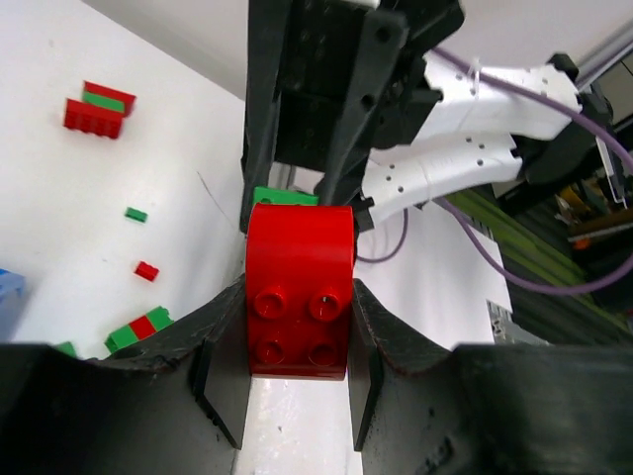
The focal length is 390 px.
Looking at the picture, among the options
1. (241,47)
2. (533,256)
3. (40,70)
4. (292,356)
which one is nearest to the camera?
(292,356)

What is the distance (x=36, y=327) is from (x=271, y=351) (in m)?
0.353

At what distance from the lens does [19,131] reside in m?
0.448

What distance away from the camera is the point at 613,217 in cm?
398.4

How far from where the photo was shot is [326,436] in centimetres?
47.6

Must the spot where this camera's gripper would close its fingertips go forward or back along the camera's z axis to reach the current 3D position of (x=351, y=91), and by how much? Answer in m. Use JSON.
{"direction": "forward", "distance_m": 0.054}

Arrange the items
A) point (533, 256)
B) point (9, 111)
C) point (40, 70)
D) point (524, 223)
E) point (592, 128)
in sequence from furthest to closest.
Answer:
point (524, 223), point (533, 256), point (40, 70), point (9, 111), point (592, 128)

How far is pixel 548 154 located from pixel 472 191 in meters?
3.094

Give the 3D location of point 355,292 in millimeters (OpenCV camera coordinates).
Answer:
(13, 16, 124)

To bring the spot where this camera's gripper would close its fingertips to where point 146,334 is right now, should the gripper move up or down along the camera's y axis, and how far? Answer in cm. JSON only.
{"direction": "down", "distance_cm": 7.8}

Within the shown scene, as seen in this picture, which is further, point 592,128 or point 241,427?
point 592,128

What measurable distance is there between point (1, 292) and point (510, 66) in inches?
29.27

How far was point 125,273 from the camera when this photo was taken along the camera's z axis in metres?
0.437

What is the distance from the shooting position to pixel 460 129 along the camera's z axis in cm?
39.5

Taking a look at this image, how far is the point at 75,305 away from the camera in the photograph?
393 millimetres

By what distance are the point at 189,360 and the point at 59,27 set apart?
0.682 m

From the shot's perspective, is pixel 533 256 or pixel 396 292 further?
pixel 533 256

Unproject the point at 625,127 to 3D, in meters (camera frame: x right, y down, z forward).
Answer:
(2.241, -0.824, 2.784)

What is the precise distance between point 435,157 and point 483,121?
0.335 ft

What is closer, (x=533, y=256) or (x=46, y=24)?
(x=46, y=24)

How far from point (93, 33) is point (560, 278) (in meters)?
3.942

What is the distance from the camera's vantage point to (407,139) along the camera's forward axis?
367 millimetres

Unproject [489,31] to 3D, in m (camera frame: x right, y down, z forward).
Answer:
(0.272, -0.331, 0.606)

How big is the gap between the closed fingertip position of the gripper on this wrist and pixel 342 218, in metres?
0.041

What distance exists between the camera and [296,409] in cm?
46.9

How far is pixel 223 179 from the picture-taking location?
59.1 centimetres

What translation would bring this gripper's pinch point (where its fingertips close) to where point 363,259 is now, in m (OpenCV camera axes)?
(0.088, 0.016, 0.525)
